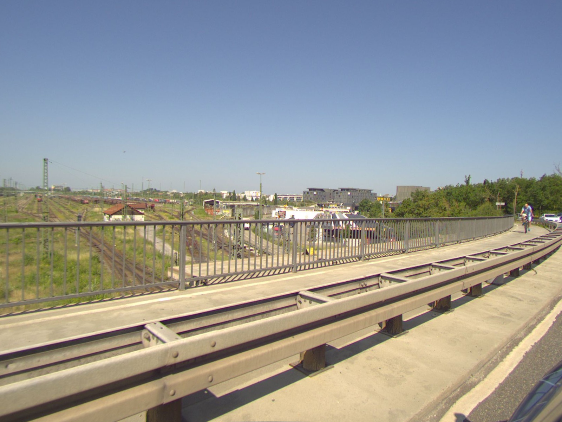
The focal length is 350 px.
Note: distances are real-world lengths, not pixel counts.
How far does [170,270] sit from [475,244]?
39336 mm

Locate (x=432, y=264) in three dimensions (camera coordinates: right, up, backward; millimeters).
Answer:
(3564, -1199, -8302)

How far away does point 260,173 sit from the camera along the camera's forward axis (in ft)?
127

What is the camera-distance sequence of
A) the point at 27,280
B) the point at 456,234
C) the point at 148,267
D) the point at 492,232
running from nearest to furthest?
the point at 456,234 < the point at 492,232 < the point at 27,280 < the point at 148,267

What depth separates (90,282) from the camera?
34.9 metres

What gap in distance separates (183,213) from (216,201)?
2154 cm

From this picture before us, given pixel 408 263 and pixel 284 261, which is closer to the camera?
pixel 284 261

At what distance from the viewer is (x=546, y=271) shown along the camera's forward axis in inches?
326

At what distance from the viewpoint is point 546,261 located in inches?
380

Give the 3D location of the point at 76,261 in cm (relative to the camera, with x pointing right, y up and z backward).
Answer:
(-2656, -631, -4471)

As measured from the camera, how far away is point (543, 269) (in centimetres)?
839

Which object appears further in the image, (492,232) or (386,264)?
(492,232)

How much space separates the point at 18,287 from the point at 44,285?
2085mm

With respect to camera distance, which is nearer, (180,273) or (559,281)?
(559,281)

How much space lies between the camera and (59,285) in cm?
3508

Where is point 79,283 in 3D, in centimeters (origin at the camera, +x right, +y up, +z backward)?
(-1977, -682, -3383)

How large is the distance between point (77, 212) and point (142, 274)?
27.8 m

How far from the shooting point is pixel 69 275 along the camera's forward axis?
124 ft

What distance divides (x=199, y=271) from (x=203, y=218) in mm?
43172

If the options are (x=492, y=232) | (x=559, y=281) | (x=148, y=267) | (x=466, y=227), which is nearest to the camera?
(x=559, y=281)

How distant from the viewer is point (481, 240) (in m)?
14.9

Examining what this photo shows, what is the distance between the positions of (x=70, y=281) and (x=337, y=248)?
1402 inches

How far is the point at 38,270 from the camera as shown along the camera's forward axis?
4176 centimetres
